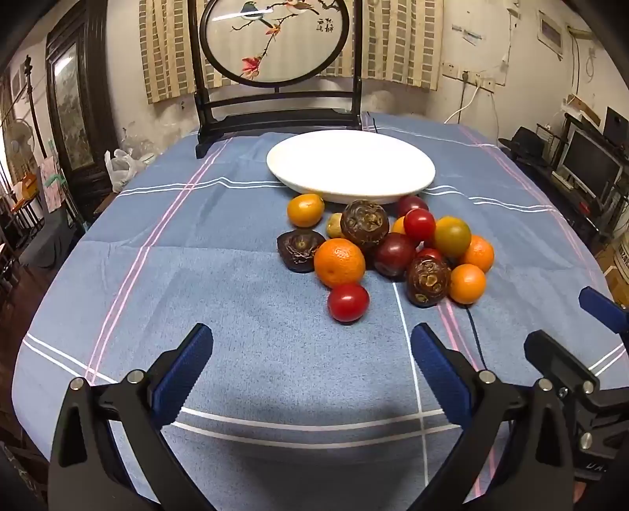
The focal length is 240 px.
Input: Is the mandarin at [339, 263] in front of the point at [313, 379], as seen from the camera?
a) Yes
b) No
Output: b) No
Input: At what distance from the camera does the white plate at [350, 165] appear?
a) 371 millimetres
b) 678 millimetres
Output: a) 371 millimetres
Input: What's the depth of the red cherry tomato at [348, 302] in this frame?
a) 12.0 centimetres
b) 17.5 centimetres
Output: b) 17.5 centimetres
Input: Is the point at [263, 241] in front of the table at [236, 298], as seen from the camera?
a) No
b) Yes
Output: a) No
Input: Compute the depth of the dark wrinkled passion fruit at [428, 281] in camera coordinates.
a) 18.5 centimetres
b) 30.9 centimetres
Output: a) 18.5 centimetres
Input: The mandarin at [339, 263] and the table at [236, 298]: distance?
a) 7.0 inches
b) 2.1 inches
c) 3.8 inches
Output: c) 3.8 inches
